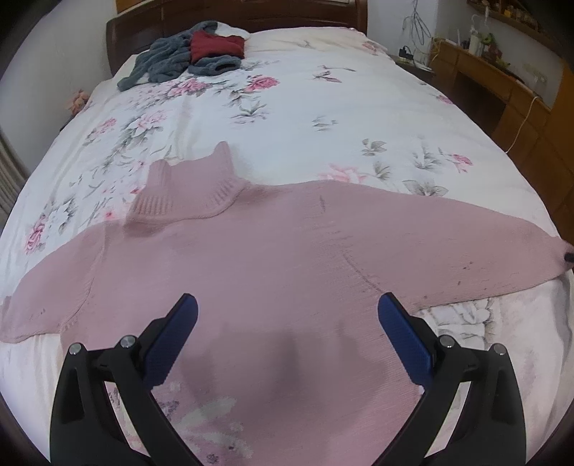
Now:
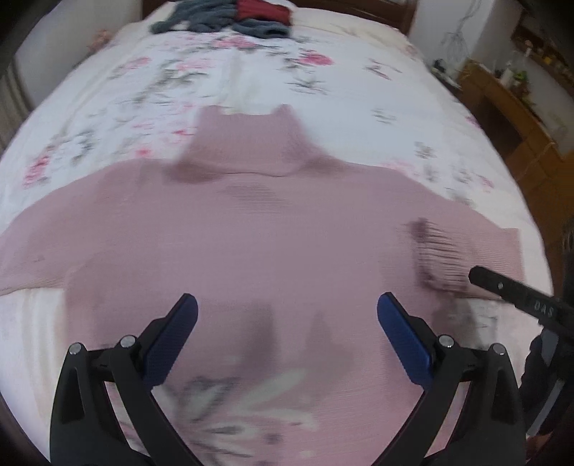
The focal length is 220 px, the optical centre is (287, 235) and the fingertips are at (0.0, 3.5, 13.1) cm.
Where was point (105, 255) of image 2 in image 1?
[87, 304]
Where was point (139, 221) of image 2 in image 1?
[106, 275]
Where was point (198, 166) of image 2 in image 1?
[143, 222]
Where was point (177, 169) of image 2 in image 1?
[128, 227]
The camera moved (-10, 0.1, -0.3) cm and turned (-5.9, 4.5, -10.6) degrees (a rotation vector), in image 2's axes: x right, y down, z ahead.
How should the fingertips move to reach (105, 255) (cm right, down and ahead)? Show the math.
Same point in image 1: (87, 304)
Lens distortion: too large to triangulate
Depth by eye ≈ 17.7 cm
Right of the camera ≈ -19.8 cm
Down from the camera ≈ 2.2 cm
Offset = (right, down, depth) - fingertips = (-19.8, 2.2, 17.7) - (0.0, 3.5, 13.1) = (-19.8, -1.3, 4.6) cm
Between the fingers? no
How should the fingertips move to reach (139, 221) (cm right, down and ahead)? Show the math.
Same point in image 1: (106, 275)
Lens distortion: too large to triangulate
Depth by eye ≈ 20.2 cm
Right of the camera ≈ -16.4 cm
Down from the camera ≈ -1.6 cm
Offset = (right, down, depth) - fingertips = (-16.4, -1.6, 20.2) - (0.0, 3.5, 13.1) = (-16.4, -5.1, 7.1) cm
Between the fingers? no
